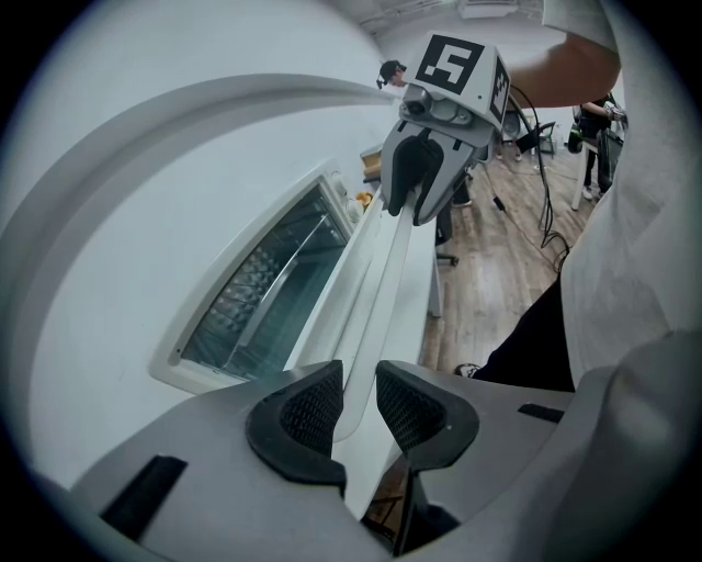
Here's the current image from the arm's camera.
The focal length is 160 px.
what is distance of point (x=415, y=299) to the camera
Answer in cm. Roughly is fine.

33 cm.

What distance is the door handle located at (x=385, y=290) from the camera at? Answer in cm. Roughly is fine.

12 cm.

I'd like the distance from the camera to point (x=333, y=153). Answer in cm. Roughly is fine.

95 cm.

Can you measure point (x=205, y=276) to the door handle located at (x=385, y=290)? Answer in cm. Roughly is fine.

16 cm.

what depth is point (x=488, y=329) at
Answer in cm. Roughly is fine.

82 cm.

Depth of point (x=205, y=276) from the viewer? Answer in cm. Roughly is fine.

12 cm.

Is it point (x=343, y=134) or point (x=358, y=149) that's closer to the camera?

Point (x=343, y=134).

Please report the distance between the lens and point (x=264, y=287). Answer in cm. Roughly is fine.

42 cm.

